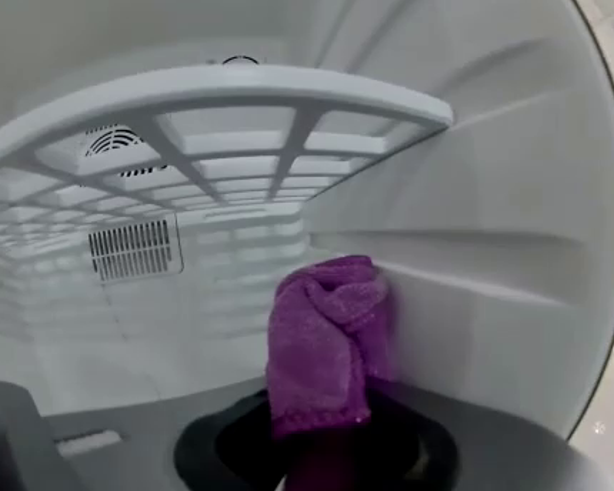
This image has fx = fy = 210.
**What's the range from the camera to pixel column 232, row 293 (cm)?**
I'd estimate 19.3 centimeters.

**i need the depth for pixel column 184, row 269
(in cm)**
I'd estimate 18.4 centimeters.

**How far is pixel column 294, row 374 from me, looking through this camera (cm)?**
I'd say 7.6 centimeters.

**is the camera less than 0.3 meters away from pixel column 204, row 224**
Yes.

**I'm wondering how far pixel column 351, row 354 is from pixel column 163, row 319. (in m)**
Somewhere around 0.187 meters.

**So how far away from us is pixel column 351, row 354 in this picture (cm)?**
It's 7.9 centimeters away.

